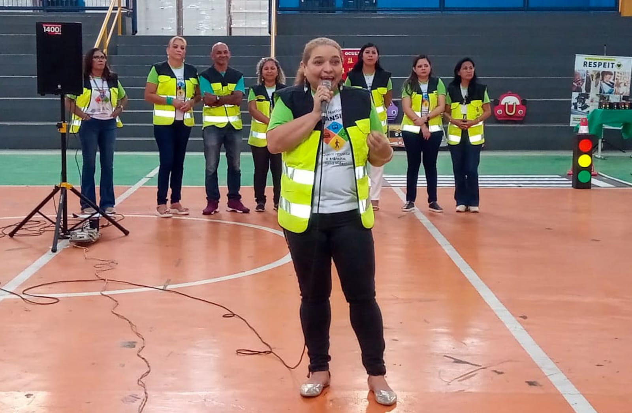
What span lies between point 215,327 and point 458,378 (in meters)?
1.63

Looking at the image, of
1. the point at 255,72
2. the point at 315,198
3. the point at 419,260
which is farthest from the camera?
the point at 255,72

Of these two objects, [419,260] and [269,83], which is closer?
[419,260]

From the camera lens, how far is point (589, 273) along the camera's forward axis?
6395 mm

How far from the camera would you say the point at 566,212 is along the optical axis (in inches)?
364

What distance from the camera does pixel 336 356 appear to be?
446 centimetres

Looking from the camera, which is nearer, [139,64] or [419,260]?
[419,260]

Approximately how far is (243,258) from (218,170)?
20.5ft

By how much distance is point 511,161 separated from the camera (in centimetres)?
1452

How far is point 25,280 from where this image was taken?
6090mm

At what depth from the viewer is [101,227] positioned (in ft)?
27.0

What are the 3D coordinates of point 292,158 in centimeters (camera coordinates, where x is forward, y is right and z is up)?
(373, -11, 23)

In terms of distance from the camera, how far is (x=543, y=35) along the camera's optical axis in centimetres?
1889

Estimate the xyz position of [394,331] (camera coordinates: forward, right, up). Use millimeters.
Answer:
(4891, 495, -790)

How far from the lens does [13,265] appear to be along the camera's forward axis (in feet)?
21.6

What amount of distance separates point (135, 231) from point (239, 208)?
1.53 m

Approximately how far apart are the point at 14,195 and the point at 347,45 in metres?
10.3

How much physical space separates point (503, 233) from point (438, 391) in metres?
4.38

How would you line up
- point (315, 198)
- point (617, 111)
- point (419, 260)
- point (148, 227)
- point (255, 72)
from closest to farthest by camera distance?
1. point (315, 198)
2. point (419, 260)
3. point (148, 227)
4. point (617, 111)
5. point (255, 72)

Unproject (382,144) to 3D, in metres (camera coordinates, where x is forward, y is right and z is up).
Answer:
(3.61, 0.31, 0.29)

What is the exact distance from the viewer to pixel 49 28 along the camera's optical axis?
23.6 feet

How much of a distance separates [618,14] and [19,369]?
19309mm

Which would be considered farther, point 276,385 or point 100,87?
point 100,87
